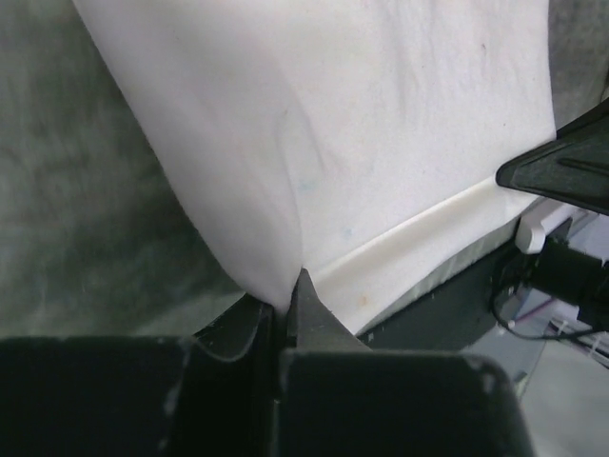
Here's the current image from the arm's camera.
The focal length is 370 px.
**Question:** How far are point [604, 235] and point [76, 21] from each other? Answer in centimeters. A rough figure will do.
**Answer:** 79 cm

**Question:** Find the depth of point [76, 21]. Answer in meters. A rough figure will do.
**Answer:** 0.10 m

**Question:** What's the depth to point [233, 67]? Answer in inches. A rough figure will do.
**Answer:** 5 in

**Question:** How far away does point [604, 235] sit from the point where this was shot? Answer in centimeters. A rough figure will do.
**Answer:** 64 cm

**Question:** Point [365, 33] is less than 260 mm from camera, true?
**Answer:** yes

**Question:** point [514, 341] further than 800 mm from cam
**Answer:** no

